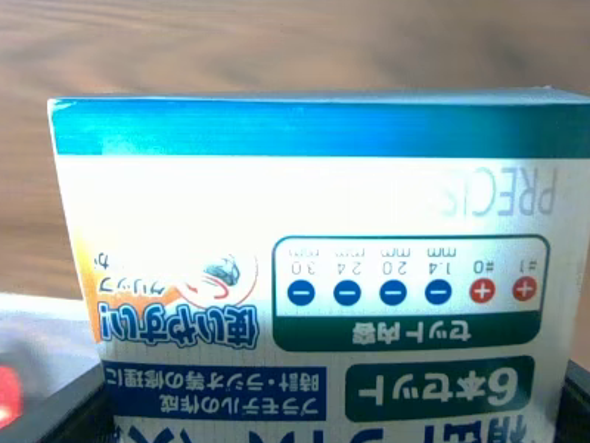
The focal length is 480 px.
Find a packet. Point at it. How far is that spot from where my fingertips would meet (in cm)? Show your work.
Where the fingertips would meet: pixel (325, 382), depth ≈ 9.5 cm
Packet: pixel (332, 239), depth ≈ 6.3 cm
Forward = object depth − fingertip depth = 6.3 − 9.5 = -3.2 cm
Right of the fingertips ≈ 0.1 cm
Down from the fingertips ≈ -3.0 cm
Distance = √(forward² + right² + down²) = √((-3.2)² + 0.1² + (-3.0)²) = 4.4 cm
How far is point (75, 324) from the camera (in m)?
0.374
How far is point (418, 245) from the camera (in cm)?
6.3
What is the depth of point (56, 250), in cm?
39.1
